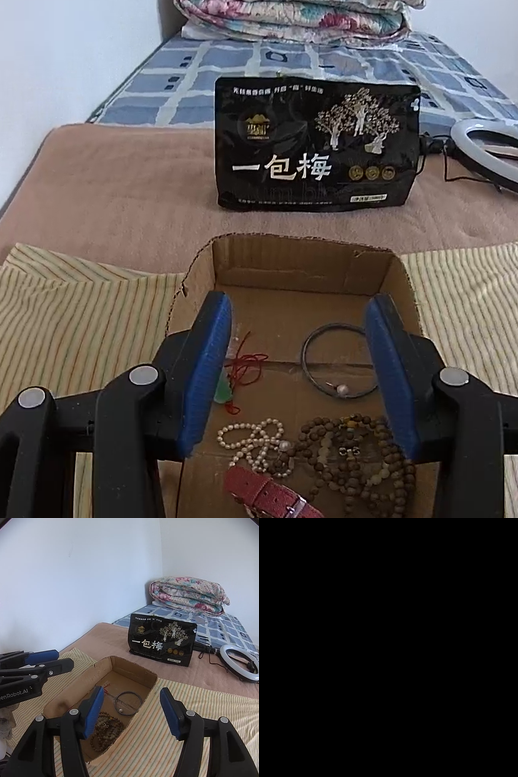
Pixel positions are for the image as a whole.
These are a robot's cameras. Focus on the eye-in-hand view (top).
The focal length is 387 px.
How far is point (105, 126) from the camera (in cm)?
55.5
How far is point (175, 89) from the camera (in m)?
0.746
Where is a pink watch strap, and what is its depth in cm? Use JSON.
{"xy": [272, 498], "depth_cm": 16.2}
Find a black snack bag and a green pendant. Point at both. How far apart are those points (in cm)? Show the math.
Black snack bag: pixel (316, 144), depth ~ 42.8 cm
Green pendant: pixel (235, 373), depth ~ 27.9 cm
Gap in the image plane ~ 21.1 cm
Depth gap = 42.8 - 27.9 = 14.9 cm
Distance = sqrt(gap in the image plane**2 + depth gap**2) = sqrt(21.1**2 + 14.9**2) = 25.8 cm
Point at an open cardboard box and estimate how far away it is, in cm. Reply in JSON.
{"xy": [194, 276], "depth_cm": 29.3}
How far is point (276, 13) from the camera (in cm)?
102.2
